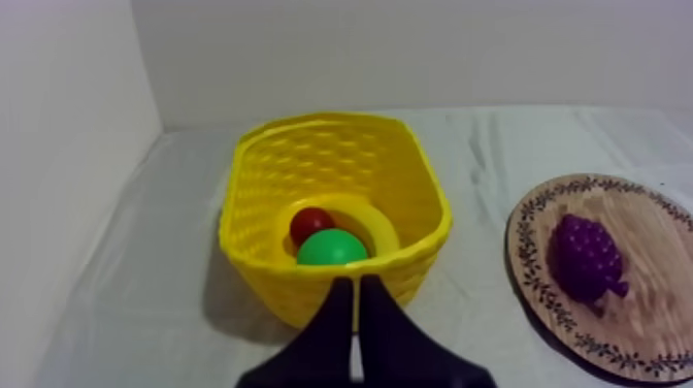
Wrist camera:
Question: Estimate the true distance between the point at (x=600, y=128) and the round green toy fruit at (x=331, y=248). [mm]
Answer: 563 mm

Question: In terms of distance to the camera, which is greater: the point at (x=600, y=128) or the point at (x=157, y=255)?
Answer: The point at (x=600, y=128)

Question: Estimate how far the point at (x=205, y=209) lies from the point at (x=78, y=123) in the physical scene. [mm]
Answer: 226 mm

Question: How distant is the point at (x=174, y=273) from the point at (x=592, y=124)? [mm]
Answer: 712 mm

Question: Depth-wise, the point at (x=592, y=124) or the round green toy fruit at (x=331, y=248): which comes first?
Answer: The round green toy fruit at (x=331, y=248)

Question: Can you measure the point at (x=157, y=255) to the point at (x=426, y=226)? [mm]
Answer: 330 mm

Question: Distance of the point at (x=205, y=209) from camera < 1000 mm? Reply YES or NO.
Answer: YES

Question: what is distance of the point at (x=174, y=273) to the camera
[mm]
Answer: 433 mm

